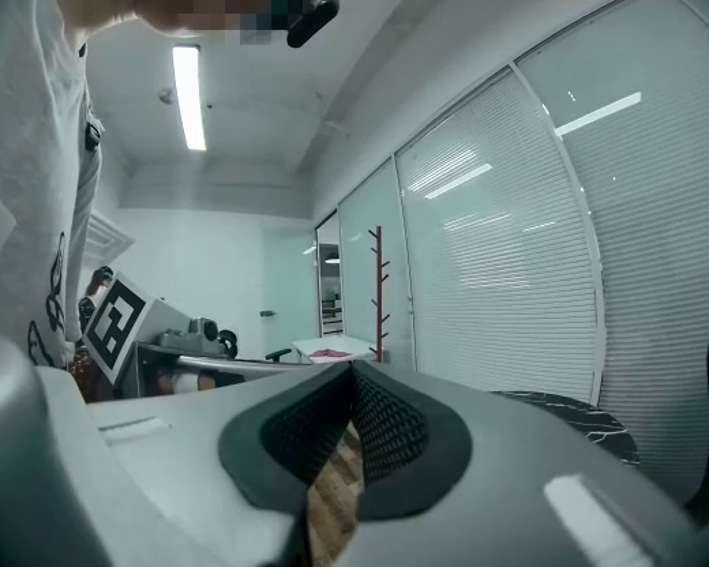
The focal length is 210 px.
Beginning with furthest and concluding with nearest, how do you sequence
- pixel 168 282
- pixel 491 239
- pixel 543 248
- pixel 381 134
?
pixel 168 282
pixel 381 134
pixel 491 239
pixel 543 248

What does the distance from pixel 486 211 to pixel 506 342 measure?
27.39 inches

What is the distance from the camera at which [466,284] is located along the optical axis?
1.091 metres

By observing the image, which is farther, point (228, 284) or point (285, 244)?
point (285, 244)

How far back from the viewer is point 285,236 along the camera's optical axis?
307.5 centimetres

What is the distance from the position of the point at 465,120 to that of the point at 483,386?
1.592 metres

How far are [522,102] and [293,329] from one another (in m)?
3.376

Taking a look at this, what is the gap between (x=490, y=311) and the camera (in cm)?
97.1

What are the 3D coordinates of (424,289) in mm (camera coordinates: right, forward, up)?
(479, 1366, -46)

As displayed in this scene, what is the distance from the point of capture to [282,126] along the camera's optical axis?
2243mm

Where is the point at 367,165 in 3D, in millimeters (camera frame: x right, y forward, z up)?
(129, 1888, 1193)

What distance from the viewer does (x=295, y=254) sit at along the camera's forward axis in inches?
122.87

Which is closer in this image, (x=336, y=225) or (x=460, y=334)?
(x=460, y=334)

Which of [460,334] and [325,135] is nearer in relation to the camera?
[460,334]

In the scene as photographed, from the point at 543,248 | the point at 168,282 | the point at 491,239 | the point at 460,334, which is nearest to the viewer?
the point at 543,248

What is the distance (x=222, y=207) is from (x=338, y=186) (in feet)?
5.913

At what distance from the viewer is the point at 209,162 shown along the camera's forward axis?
2.559 m

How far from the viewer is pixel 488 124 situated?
2.782 ft

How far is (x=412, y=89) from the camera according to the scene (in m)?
1.262

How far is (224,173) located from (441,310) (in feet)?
11.534

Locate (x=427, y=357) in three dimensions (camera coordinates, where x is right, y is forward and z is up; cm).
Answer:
(49.7, 134.6, -51.7)

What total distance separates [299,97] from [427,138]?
1.723 m

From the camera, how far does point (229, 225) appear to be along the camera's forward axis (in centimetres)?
271.6
